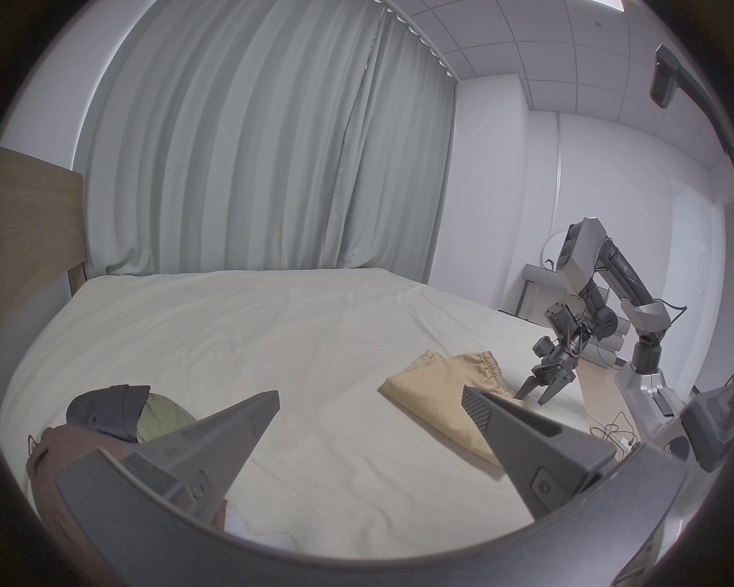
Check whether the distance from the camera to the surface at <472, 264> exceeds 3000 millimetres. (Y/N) N
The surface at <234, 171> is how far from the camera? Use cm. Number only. 79.1
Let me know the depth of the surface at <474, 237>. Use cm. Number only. 188.4
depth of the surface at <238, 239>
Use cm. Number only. 93.6
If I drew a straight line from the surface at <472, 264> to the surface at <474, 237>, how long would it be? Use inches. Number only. 11.3
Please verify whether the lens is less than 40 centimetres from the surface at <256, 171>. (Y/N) N
